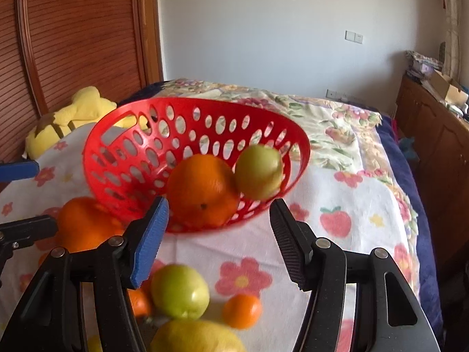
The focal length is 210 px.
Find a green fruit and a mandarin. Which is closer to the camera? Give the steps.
Green fruit: at (259, 171), depth ≈ 18.6 cm
Mandarin: at (242, 311), depth ≈ 13.1 cm
Compare the depths: 13.1 < 18.6
Closer: mandarin
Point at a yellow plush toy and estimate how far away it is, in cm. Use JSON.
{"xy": [68, 121], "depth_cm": 56.4}
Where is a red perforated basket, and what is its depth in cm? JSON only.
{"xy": [122, 159], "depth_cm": 25.1}
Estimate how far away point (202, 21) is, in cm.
179.6
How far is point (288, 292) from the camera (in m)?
0.162
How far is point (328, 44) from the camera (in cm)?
151.4
